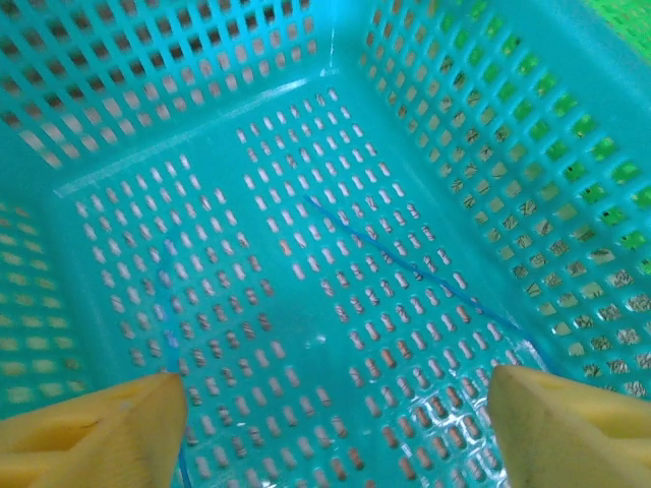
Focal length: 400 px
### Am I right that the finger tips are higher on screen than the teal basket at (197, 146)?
No.

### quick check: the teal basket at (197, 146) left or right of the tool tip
Left, that's it.

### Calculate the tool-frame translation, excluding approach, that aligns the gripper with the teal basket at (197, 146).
It's 0.08 m to the left and 0.02 m up in the gripper's frame.

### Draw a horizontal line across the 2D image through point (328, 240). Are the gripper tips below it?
Yes.

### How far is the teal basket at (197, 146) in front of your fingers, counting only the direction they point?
0.16 m along the approach axis.

